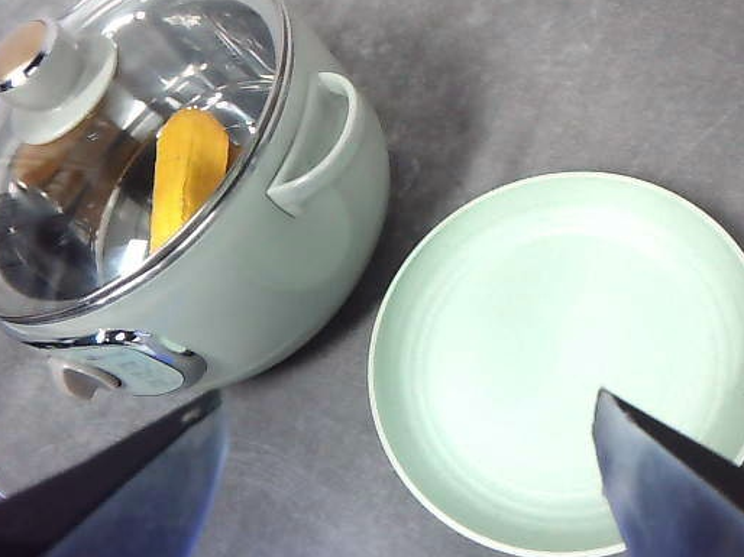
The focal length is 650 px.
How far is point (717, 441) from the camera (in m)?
0.29
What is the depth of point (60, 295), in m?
0.39
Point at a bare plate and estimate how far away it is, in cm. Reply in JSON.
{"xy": [572, 355], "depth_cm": 34.1}
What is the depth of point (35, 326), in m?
0.32
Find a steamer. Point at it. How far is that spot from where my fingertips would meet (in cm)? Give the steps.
Where the fingertips would meet: at (410, 406), depth ≈ 13.4 cm
Steamer: at (248, 268), depth ≈ 32.4 cm
Forward = object depth − fingertip depth = 32.4 − 13.4 = 19.0 cm
Right of the fingertips ≈ -8.1 cm
Down from the fingertips ≈ -3.2 cm
Total distance = √(forward² + right² + down²) = √(19.0² + (-8.1)² + (-3.2)²) = 20.9 cm
